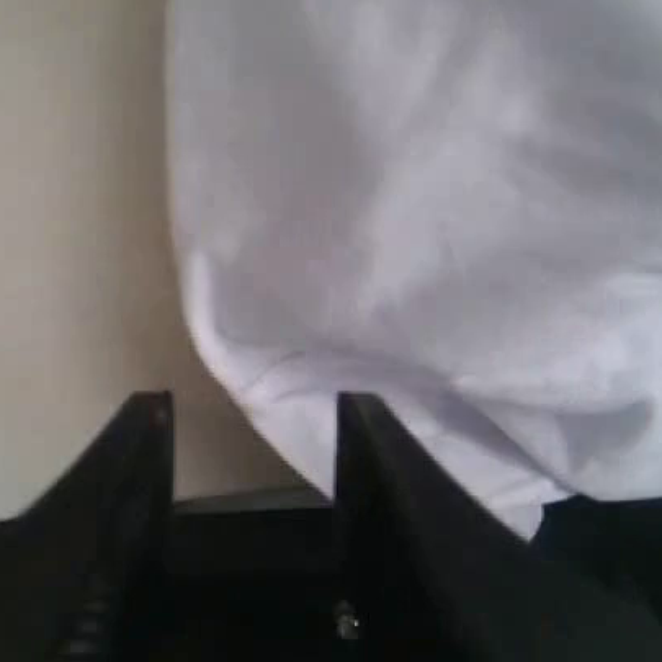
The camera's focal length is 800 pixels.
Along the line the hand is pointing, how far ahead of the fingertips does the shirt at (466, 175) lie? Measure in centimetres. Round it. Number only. 11
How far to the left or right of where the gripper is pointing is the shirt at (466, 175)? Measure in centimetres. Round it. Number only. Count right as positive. 6
